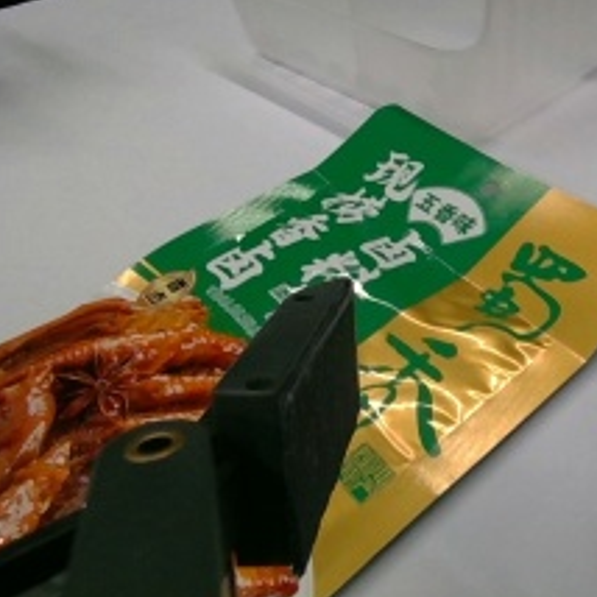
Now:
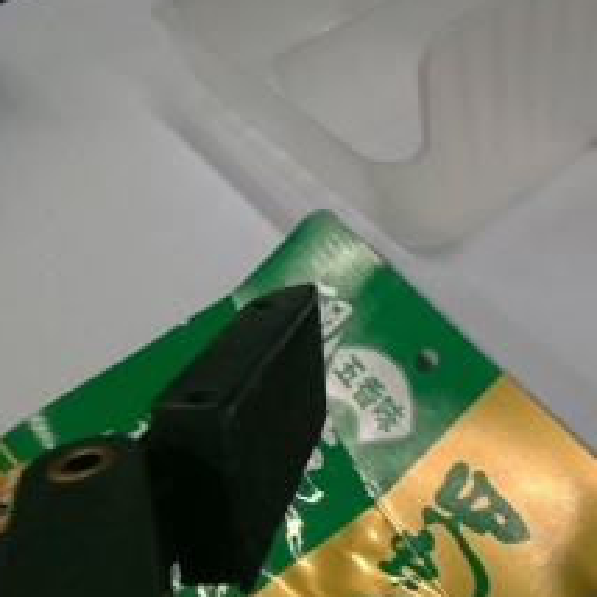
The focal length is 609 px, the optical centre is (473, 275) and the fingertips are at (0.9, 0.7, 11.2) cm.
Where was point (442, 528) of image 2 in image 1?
[519, 283]
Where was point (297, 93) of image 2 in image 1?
[365, 14]
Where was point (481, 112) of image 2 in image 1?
[521, 24]
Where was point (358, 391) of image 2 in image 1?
[437, 214]
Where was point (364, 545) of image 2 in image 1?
[458, 299]
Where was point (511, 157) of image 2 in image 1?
[535, 68]
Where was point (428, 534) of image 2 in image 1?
[508, 288]
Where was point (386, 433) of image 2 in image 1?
[464, 235]
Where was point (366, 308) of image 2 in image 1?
[435, 163]
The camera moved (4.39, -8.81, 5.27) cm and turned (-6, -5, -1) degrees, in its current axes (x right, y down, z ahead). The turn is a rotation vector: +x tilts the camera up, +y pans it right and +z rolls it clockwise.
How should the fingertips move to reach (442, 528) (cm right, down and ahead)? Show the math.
Same point in image 1: (519, 283)
Lens distortion: small
Corrected for the turn = (519, 283) rotated by (6, 5, 1) degrees = (574, 220)
Parallax in y = 220 − 528 = -308 px
Pixels from centre = 220 − 275 = -55 px
Depth = (focal length × move down − pixels from centre × move ahead) ÷ parallax = (609 × (-8.81) − (-55) × 5.27) ÷ (-308) = (-5365.29 − (-289.85)) ÷ (-308) = -5075.44 ÷ (-308) = 16.5 cm
Right of the camera = (x − centre x) × depth ÷ focal length = (442 − 473) × 16.5 ÷ 609 = -0.8 cm
Down from the camera = (y − centre y) × depth ÷ focal length = (528 − 275) × 16.5 ÷ 609 = 6.9 cm
Offset = (right, down, depth) − fingertips = (-0.8, 6.9, 16.5) − (0.9, 0.7, 11.2) = (-1.7, 6.2, 5.3) cm
Would closing now pinch that exact spot? no
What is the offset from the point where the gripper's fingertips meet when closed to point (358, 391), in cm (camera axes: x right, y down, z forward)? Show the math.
Same point in image 1: (437, 214)
Lens distortion: small
Corrected for the turn = (437, 214) rotated by (6, 5, 1) degrees = (492, 149)
Parallax in y = 149 − 391 = -242 px
Pixels from centre = 149 − 275 = -126 px
Depth = (focal length × move down − pixels from centre × move ahead) ÷ parallax = (609 × (-8.81) − (-126) × 5.27) ÷ (-242) = (-5365.29 − (-664.02)) ÷ (-242) = -4701.27 ÷ (-242) = 19.4 cm
Right of the camera = (x − centre x) × depth ÷ focal length = (358 − 473) × 19.4 ÷ 609 = -3.7 cm
Down from the camera = (y − centre y) × depth ÷ focal length = (391 − 275) × 19.4 ÷ 609 = 3.7 cm
Offset = (right, down, depth) − fingertips = (-3.7, 3.7, 19.4) − (0.9, 0.7, 11.2) = (-4.6, 3.0, 8.2) cm
Would closing now pinch that exact spot? no
